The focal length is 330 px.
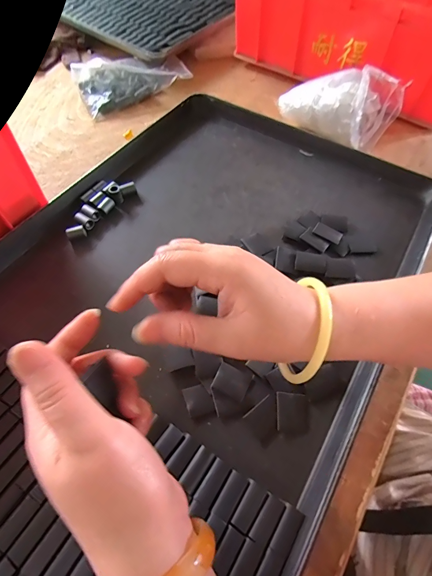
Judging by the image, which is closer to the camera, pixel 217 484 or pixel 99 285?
pixel 217 484

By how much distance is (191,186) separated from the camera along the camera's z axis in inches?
17.33

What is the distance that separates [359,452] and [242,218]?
0.275m

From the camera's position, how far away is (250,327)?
0.186 meters

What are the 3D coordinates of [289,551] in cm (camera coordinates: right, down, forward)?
(5.2, 18.6, 23.4)

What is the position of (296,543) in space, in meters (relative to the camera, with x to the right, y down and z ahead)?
(0.057, 0.182, 0.237)

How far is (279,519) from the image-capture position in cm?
24.3

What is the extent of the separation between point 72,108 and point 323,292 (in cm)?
52.7

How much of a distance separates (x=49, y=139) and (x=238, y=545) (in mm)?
549

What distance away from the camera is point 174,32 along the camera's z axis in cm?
61.6

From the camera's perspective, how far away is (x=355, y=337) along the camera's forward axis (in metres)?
0.209

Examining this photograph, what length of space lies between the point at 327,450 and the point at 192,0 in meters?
0.828

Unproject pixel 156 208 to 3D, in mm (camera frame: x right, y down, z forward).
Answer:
(-75, -100, 421)

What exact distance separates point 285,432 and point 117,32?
0.709 meters

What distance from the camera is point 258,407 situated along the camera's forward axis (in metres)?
0.292

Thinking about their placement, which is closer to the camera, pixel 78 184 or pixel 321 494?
pixel 321 494

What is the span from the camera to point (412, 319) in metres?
0.215

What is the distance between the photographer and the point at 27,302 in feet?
1.134

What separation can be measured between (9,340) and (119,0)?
0.730 meters

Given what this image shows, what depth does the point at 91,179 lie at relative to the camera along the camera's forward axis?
420 mm

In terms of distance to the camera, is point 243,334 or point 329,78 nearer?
point 243,334

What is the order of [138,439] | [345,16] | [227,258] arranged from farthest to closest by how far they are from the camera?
[345,16] > [227,258] > [138,439]

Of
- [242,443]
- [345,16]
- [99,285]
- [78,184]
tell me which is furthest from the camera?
[345,16]
